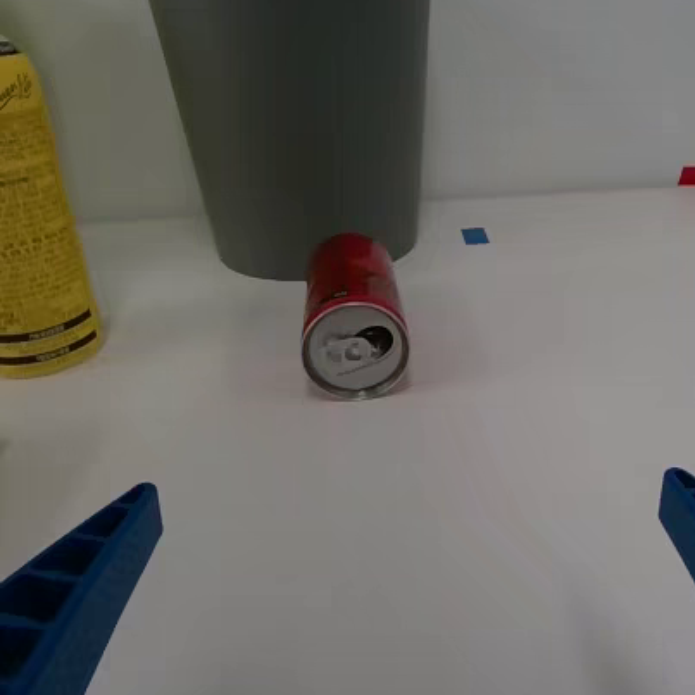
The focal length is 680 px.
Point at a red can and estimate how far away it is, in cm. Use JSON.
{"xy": [357, 316], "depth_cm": 32.0}
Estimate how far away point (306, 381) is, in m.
0.353
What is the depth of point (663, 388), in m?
0.337
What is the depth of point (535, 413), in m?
0.322
